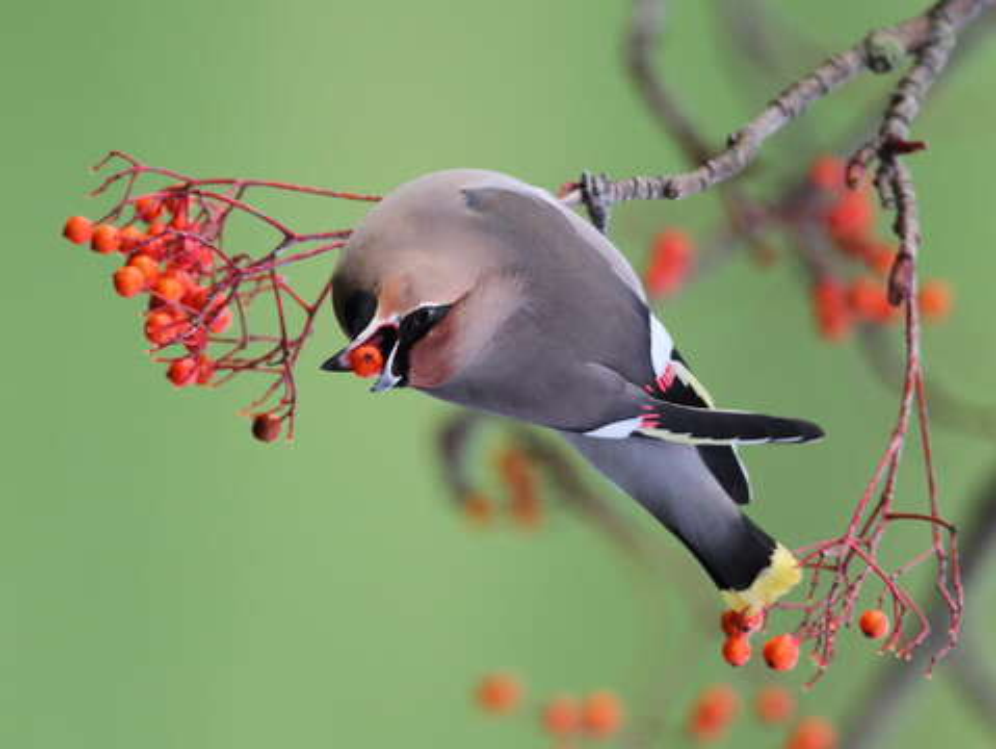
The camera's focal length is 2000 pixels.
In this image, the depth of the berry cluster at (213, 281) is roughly 0.578 m.
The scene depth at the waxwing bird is 0.545 m.
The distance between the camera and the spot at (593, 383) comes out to 0.546 m.
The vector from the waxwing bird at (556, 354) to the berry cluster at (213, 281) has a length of 0.105 m.
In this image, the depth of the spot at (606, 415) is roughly 0.547 m.
